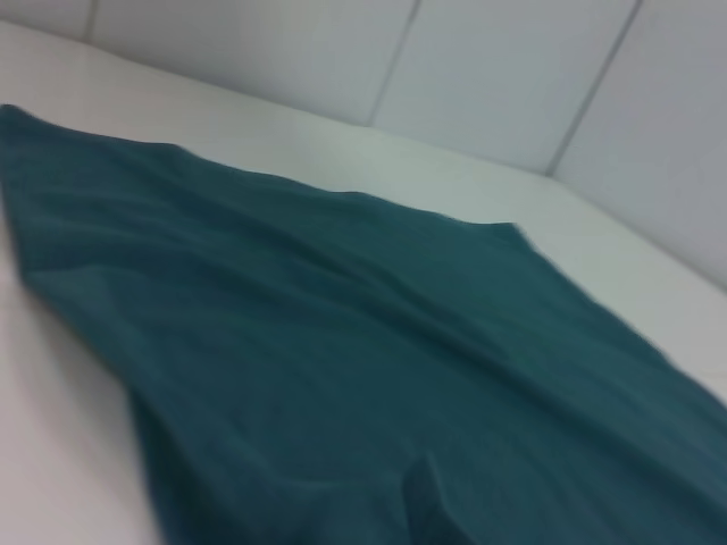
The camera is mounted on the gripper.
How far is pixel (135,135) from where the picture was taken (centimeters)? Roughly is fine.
approx. 60 centimeters

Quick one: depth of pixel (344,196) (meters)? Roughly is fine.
approx. 0.65 meters

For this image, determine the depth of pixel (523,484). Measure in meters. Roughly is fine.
approx. 0.35 meters

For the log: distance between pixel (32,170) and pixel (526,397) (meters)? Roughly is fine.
approx. 0.35 meters

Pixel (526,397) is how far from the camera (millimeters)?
approx. 429 millimeters

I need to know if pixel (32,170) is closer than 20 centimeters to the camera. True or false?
false

